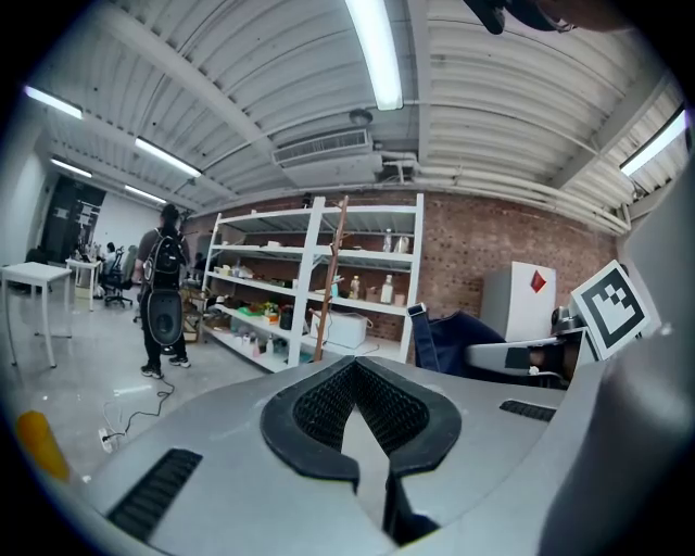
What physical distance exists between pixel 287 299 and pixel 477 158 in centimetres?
310.9

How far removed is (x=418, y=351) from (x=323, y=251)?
1.383 metres

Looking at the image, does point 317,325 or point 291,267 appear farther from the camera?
point 291,267

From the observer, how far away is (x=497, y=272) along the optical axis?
4.079ft

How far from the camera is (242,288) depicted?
2.530m

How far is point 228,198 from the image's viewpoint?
119.93 inches

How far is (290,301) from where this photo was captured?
7.198ft

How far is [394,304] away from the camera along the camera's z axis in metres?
1.325

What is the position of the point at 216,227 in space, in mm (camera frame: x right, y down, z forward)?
(-2138, -789, 2143)

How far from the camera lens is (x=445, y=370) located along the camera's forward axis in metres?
0.161

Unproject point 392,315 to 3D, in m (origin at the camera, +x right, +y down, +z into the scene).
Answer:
(0.486, 0.449, 1.844)

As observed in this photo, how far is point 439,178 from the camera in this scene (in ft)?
5.214

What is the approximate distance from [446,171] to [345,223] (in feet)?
4.121

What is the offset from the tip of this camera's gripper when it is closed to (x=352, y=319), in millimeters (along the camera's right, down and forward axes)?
(7, 314, 1262)

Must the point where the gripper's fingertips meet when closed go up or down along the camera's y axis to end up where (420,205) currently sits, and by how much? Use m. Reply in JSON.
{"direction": "up", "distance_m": 0.644}

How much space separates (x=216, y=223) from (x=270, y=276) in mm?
1280

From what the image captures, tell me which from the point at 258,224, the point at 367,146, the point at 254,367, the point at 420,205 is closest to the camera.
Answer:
the point at 420,205

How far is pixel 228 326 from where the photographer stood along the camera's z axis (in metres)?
2.182

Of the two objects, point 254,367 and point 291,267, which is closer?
point 254,367

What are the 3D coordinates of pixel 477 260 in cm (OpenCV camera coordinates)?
(146.0, -19.3, 161.9)

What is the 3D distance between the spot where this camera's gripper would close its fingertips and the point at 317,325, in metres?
1.422

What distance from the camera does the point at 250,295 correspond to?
245.3cm

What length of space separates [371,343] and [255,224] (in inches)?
87.94

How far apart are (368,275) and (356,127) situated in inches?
68.76

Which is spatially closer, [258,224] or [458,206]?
[458,206]

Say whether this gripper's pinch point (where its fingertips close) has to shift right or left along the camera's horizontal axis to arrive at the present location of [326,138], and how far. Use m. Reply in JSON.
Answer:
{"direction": "left", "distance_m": 0.268}

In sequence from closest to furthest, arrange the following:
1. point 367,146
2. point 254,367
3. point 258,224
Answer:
point 367,146 → point 254,367 → point 258,224
